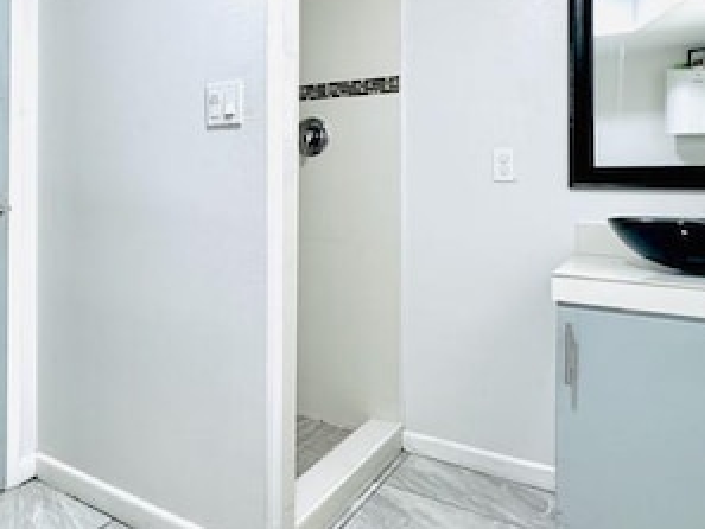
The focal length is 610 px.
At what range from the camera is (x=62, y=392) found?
1952 millimetres

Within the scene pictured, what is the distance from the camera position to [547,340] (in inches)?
94.0

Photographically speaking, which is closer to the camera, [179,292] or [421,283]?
[179,292]

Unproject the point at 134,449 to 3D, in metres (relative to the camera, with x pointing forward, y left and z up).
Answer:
(1.84, 0.68, -0.56)

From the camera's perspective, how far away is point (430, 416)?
2.57 m

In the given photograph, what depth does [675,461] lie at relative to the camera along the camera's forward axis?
173cm

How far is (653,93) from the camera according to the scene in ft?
7.04

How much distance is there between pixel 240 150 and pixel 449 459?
1532mm

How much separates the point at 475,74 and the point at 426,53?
20 centimetres

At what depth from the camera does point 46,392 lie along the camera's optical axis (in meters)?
1.99

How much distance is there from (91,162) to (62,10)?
0.53 m

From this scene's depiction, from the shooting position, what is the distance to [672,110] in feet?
6.98

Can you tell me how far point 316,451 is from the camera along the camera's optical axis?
2479 millimetres

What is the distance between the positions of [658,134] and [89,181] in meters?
1.78

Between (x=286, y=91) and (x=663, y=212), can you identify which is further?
(x=663, y=212)

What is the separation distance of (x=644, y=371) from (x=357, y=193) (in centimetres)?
118

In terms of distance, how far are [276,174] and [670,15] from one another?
137 cm

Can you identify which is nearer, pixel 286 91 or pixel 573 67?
pixel 286 91

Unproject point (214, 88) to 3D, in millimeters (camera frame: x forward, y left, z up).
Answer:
(1555, 375, 473)

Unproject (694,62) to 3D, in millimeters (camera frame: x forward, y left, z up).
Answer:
(2106, -975, 633)

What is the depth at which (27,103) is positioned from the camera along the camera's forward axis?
1.82 meters
